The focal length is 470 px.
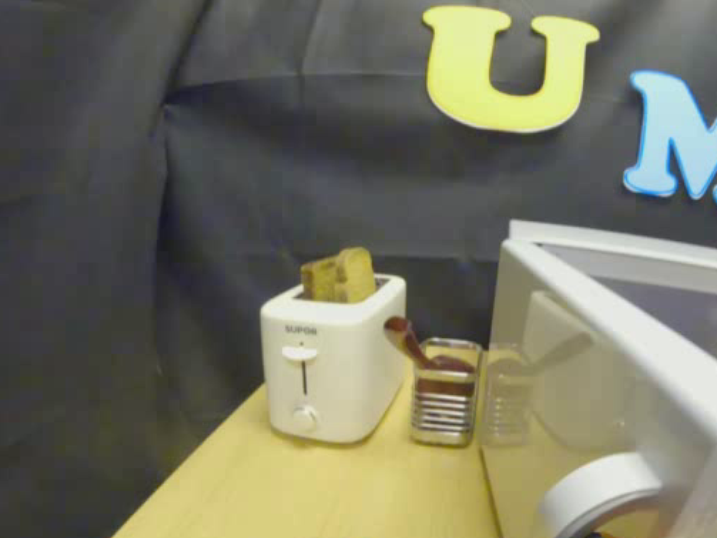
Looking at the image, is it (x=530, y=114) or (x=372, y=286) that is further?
(x=530, y=114)

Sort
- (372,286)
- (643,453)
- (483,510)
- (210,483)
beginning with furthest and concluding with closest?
1. (372,286)
2. (210,483)
3. (483,510)
4. (643,453)

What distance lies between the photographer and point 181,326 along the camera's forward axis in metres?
0.901

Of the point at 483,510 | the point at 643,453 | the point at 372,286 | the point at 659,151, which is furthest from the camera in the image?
the point at 659,151

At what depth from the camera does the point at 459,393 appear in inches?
19.16

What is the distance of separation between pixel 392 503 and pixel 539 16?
1004 mm

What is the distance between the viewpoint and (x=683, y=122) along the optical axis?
2.390 feet

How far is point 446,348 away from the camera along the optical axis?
0.565m

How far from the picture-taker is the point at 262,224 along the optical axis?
2.794 ft

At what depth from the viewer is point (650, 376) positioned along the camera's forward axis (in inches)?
4.90

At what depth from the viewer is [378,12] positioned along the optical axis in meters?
0.802

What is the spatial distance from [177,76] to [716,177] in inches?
44.94

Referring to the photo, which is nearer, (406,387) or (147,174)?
(406,387)

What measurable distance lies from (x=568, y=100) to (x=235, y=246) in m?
0.704

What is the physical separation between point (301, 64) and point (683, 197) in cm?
81.8

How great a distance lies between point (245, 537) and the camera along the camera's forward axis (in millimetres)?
338

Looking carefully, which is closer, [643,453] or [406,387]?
[643,453]

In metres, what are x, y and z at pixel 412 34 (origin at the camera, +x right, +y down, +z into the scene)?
(0.069, -0.532, 0.796)

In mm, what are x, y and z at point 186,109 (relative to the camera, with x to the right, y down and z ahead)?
(-364, -374, 830)

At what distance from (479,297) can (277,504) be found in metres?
0.573

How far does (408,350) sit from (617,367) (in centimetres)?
30.5

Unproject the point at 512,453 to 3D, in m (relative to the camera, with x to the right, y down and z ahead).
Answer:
(0.115, 0.160, 0.308)

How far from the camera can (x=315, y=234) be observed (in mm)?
844
